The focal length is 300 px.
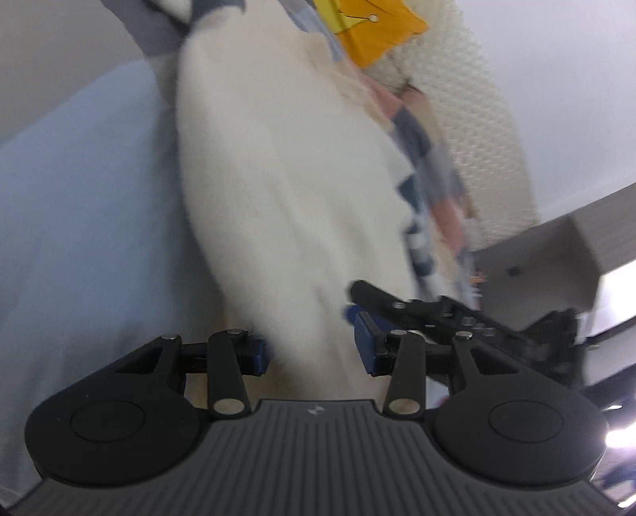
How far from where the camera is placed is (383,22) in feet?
2.521

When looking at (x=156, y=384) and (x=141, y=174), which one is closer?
(x=156, y=384)

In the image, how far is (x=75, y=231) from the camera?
0.117 m

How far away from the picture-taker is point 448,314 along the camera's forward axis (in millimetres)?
187

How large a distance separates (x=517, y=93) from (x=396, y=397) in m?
1.492

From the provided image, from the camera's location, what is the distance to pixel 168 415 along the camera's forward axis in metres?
0.053

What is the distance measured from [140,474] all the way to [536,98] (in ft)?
5.274

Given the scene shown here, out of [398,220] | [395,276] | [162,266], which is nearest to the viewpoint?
[162,266]

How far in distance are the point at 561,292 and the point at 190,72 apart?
2.060m

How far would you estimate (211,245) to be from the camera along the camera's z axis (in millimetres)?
179

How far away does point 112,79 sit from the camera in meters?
0.149

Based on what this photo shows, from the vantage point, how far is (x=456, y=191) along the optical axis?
1213 millimetres

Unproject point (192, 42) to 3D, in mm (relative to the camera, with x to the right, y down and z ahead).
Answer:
(-115, -191, 209)

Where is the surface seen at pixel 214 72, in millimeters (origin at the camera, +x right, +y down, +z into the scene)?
(-91, -156, 218)

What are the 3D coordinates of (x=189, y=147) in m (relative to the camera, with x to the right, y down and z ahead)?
(-0.088, -0.070, 0.184)

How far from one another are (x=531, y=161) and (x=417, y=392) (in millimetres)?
1649

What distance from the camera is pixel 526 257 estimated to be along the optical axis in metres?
1.593

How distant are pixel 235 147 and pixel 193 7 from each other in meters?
0.183

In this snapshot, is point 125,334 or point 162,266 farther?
point 162,266

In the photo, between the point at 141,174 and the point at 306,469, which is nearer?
the point at 306,469

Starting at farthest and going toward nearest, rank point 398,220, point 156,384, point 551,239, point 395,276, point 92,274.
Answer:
point 551,239 → point 398,220 → point 395,276 → point 92,274 → point 156,384

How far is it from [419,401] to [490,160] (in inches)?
56.68

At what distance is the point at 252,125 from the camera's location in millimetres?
240
